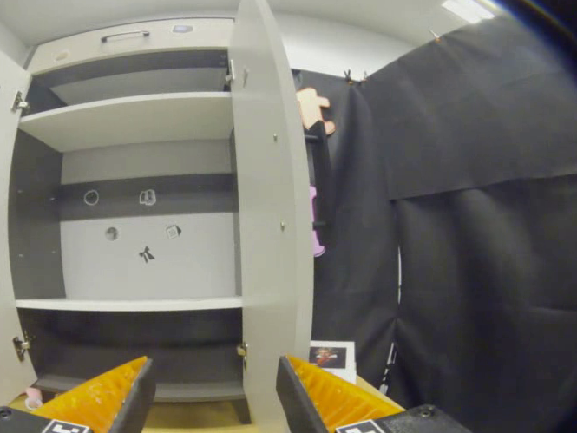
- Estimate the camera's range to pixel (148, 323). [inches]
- 25.0 inches
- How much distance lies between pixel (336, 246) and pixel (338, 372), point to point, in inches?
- 22.7 inches
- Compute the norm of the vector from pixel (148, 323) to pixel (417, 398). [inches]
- 43.9 inches
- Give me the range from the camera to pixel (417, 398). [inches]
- 32.8 inches
